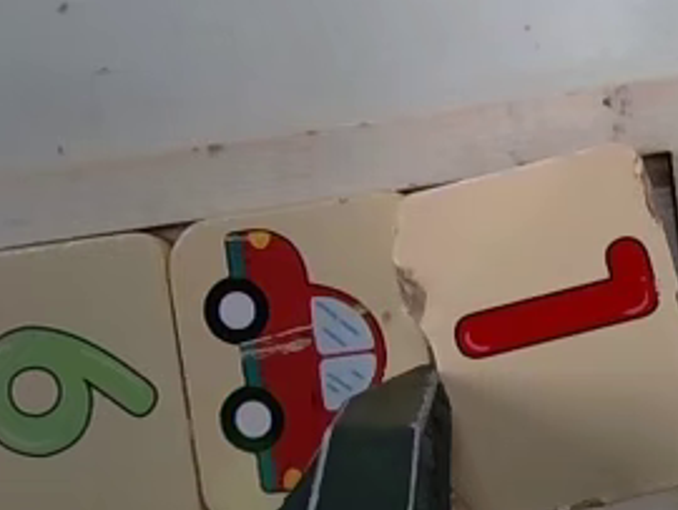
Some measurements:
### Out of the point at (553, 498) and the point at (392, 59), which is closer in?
The point at (553, 498), it seems.

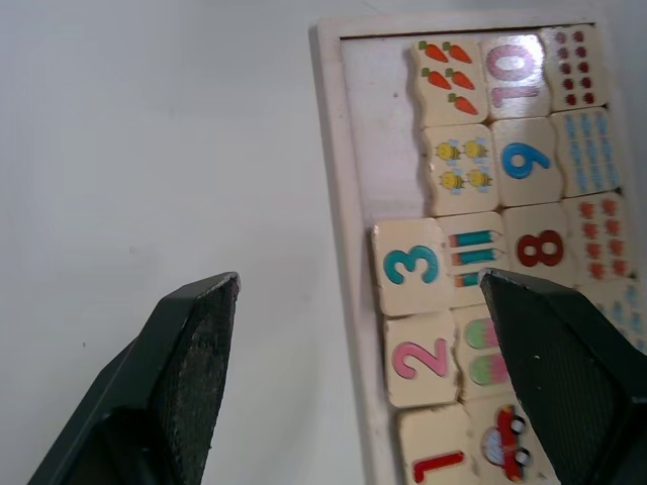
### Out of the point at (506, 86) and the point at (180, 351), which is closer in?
The point at (180, 351), it seems.

